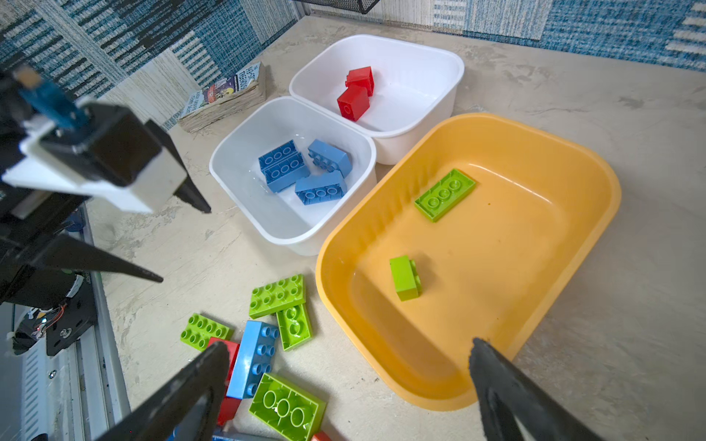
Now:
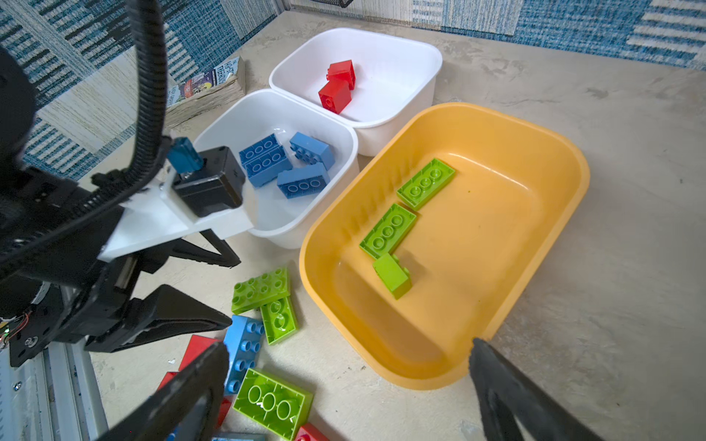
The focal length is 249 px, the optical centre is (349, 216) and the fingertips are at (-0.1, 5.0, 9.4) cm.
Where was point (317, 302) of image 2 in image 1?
[330, 310]
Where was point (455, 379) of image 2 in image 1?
[471, 402]
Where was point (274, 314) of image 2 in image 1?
[289, 320]
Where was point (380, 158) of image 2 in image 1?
[399, 168]
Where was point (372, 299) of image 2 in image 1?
[386, 309]
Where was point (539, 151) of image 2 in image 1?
[565, 165]
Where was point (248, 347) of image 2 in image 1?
[263, 351]
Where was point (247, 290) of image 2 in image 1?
[264, 295]
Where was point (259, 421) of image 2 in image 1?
[273, 426]
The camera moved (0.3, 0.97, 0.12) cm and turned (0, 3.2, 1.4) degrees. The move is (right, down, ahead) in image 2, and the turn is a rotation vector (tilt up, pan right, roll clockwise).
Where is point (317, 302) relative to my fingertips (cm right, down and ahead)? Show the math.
Match in image 1: (330, 310)
Lens distortion: small
With the camera's turn undone = (330, 310) rotated by (0, -3.2, -1.4) degrees = (318, 311)
Shift in y = 311 - 302 = 9 px, too small to triangulate
Depth ~ 20.3 cm
Right of the camera ~ -2.6 cm
Down from the camera ~ 6.5 cm
Offset = (right, down, depth) - fingertips = (-2.6, 6.5, 20.3) - (-0.1, 5.0, 9.4) = (-2.5, 1.5, 10.9) cm
Between the fingers? no
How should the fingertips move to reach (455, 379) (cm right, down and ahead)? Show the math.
Match in image 1: (471, 402)
Lens distortion: small
With the camera's turn undone = (471, 402) rotated by (0, -3.2, -1.4) degrees = (459, 394)
Shift in y = 394 - 379 = 15 px
Pixels from centre = 394 - 216 = 178 px
Depth = (focal length * move down - pixels from centre * move ahead) / shift = (249 * 0.97 - 178 * 0.12) / 15 = (241.53 - 21.36) / 15 = 220.17 / 15 = 14.7 cm
Right of the camera ~ 6.3 cm
Down from the camera ~ 9.0 cm
Offset = (right, down, depth) - fingertips = (6.3, 9.0, 14.7) - (-0.1, 5.0, 9.4) = (6.4, 4.0, 5.3) cm
Between the fingers? no
